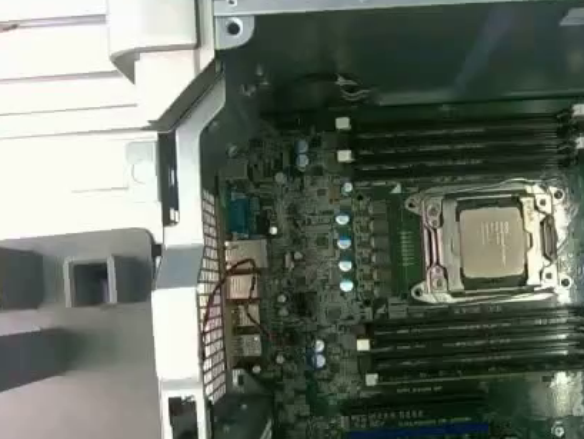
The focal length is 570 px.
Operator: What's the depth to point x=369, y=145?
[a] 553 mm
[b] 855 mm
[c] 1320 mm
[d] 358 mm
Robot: d
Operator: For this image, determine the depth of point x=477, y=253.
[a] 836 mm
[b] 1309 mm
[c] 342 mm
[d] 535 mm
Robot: c
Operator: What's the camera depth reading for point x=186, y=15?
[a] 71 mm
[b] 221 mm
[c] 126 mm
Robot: b
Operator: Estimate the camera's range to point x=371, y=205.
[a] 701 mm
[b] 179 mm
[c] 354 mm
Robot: c
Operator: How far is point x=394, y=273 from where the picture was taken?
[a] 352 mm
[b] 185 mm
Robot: a
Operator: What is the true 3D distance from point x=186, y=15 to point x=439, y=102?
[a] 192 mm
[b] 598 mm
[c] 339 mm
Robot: a
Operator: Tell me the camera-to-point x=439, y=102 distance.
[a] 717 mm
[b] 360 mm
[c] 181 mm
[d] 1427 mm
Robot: b
